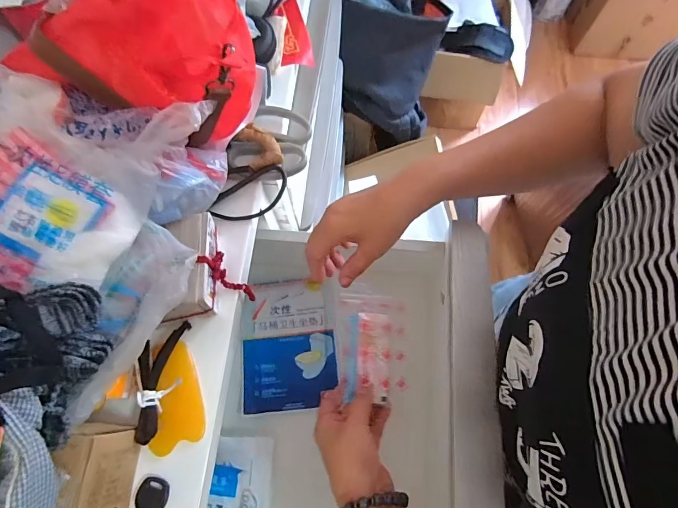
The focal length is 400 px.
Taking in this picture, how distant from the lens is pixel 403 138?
1.22 meters

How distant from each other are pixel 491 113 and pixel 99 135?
1.61 m

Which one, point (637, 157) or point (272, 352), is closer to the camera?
point (637, 157)

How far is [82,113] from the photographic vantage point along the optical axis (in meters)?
0.35

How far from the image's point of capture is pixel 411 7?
1.05 m

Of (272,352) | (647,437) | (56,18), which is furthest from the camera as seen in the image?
(272,352)

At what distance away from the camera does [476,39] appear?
1.29m

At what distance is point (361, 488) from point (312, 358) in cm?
20.6

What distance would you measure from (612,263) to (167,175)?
1.069 ft

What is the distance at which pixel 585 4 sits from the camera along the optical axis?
1546 mm

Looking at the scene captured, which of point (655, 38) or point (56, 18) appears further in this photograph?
point (655, 38)

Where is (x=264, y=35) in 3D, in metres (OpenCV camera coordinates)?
(-0.089, -0.258, 0.471)

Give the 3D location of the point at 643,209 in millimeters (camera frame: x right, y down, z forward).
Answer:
(186, -27, 243)

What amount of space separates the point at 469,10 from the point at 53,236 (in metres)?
1.52

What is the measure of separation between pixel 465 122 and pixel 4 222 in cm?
158.5

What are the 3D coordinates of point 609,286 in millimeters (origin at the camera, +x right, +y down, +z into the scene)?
(167, 20, 247)

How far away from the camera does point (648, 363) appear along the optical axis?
0.696 feet

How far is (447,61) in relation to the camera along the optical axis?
1271 millimetres

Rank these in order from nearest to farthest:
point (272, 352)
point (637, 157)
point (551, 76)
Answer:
point (637, 157) → point (272, 352) → point (551, 76)

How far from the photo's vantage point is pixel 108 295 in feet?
1.00

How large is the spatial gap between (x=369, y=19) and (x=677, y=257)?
0.99m

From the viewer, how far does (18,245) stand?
28.9 cm

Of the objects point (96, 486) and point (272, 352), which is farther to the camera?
point (272, 352)
